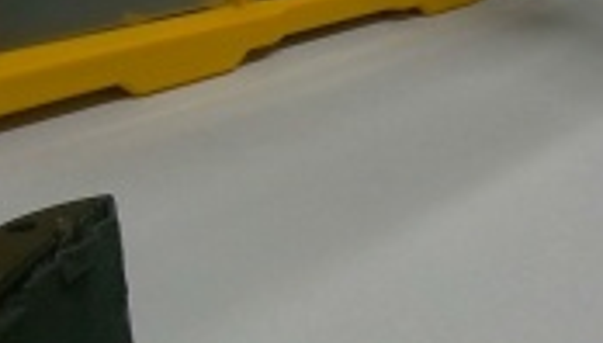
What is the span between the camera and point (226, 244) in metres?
0.252

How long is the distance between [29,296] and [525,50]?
0.378 metres

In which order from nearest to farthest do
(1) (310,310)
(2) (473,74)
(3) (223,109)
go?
(1) (310,310) < (3) (223,109) < (2) (473,74)

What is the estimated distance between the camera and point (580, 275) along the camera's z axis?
25.2 centimetres

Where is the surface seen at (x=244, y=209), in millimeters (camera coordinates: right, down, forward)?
(-19, 13, 268)

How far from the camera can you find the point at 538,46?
418mm

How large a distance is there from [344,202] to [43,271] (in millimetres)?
201

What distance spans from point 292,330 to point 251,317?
0.013m

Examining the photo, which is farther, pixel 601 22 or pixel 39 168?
pixel 601 22

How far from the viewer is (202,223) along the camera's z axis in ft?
0.850

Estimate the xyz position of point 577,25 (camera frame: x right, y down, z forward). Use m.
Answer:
(0.172, -0.092, 0.453)

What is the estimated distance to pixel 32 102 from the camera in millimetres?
294

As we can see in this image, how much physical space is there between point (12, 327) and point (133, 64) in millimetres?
252

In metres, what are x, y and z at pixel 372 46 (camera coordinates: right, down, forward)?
(0.038, -0.065, 0.393)

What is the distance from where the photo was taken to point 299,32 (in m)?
0.399

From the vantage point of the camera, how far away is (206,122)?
1.033 ft

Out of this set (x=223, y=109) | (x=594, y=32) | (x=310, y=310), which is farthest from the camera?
(x=594, y=32)

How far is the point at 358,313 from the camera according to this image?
0.749ft

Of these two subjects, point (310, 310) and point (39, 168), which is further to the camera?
point (39, 168)

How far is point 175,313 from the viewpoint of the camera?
0.733ft

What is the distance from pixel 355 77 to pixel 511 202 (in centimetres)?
11.1

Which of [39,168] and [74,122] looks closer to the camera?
[39,168]

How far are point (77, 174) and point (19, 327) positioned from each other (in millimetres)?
209
